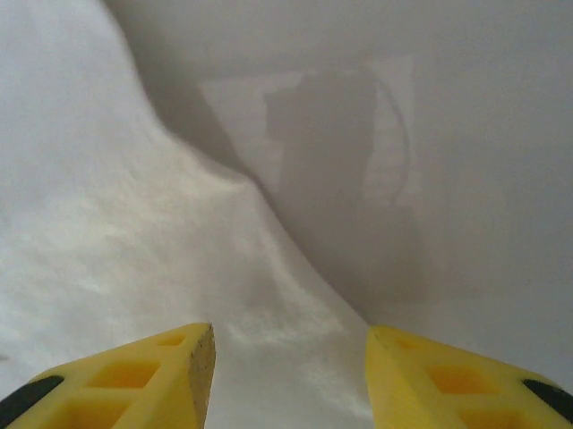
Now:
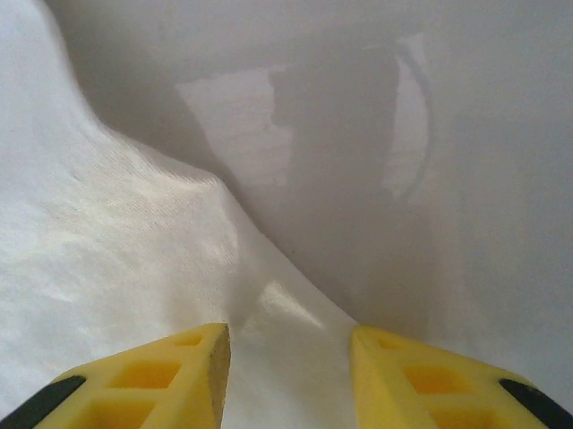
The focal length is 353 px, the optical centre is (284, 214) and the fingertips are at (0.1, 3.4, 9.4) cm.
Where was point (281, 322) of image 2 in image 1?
[298, 318]
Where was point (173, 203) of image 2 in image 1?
[209, 202]
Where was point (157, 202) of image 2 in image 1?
[195, 200]
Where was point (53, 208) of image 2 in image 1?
[105, 203]
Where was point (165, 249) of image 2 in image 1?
[196, 245]
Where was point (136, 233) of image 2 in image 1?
[172, 229]
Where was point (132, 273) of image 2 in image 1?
[164, 266]
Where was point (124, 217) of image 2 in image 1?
[164, 213]
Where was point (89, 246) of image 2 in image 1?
[128, 239]
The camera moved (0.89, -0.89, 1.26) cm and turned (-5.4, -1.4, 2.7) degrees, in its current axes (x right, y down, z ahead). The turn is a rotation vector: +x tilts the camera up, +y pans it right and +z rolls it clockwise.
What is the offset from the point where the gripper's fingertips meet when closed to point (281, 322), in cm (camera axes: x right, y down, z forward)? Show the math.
In image 1: (298, 318)
Lens distortion: small
Without the rotation = (298, 318) rotated by (5.4, 1.4, -2.7) degrees = (310, 282)
Shift in y = 282 - 322 = -40 px
Pixels from centre = 282 - 214 = 68 px
Depth = (focal length * move down - pixels from centre * move ahead) / shift = (353 * (-0.89) - 68 * 1.26) / (-40) = (-314.17 - 85.68) / (-40) = -399.85 / (-40) = 10.0 cm
Right of the camera = (x - centre x) * depth / focal length = (281 - 284) * 10.0 / 353 = -0.1 cm
Down from the camera = (y - centre y) * depth / focal length = (322 - 214) * 10.0 / 353 = 3.1 cm
Offset = (right, down, depth) - fingertips = (-0.1, 3.1, 10.0) - (0.1, 3.4, 9.4) = (-0.2, -0.3, 0.6) cm
Is that point where the fingertips would close? maybe
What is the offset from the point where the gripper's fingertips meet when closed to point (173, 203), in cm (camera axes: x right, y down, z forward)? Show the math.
In image 1: (209, 202)
Lens distortion: small
Without the rotation = (209, 202) rotated by (5.4, 1.4, -2.7) degrees = (216, 172)
Shift in x = 216 - 173 = 43 px
Pixels from centre = 216 - 284 = -68 px
Depth = (focal length * move right - pixels from centre * move ahead) / shift = (353 * 0.89 - (-68) * 1.26) / 43 = (314.17 - (-85.68)) / 43 = 399.85 / 43 = 9.3 cm
Right of the camera = (x - centre x) * depth / focal length = (173 - 284) * 9.3 / 353 = -2.9 cm
Down from the camera = (y - centre y) * depth / focal length = (203 - 214) * 9.3 / 353 = -0.3 cm
Offset = (right, down, depth) - fingertips = (-2.9, -0.3, 9.3) - (0.1, 3.4, 9.4) = (-3.0, -3.7, -0.1) cm
Is that point where the fingertips would close? no
